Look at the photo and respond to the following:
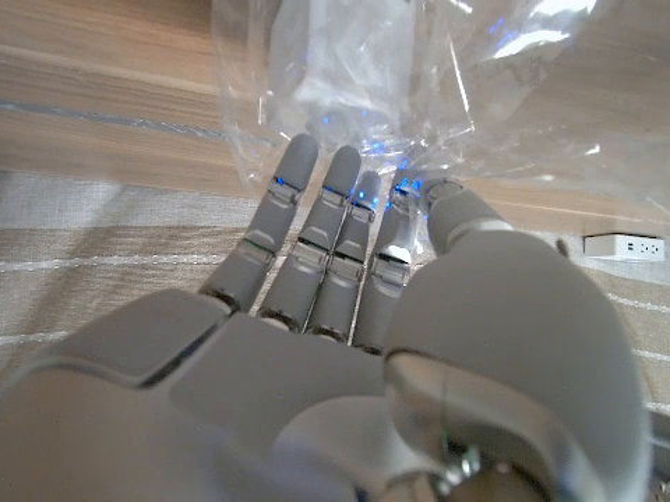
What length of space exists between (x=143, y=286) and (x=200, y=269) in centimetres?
8.5

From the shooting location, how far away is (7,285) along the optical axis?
458 mm

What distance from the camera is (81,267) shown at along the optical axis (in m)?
0.478

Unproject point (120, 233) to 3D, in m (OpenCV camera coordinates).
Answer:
(-0.331, -0.024, 0.493)

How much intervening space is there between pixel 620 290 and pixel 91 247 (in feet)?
3.591

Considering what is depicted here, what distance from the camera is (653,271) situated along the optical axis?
2.477ft

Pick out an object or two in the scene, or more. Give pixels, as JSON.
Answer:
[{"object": "cellophane", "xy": [365, 84]}]

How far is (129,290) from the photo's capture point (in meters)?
0.486

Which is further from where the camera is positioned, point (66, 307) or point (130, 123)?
point (66, 307)

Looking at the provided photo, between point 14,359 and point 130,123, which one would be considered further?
point 14,359

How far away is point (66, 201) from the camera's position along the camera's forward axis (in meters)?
0.482

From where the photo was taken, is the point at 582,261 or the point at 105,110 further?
the point at 582,261

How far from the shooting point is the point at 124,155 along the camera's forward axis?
14.86 inches

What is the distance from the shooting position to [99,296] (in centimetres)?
47.8

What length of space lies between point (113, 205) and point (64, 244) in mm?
84

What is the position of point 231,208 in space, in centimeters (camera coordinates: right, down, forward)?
(-17.5, -6.6, 53.1)

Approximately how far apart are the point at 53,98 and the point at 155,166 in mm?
147

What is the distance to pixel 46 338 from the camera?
0.461m
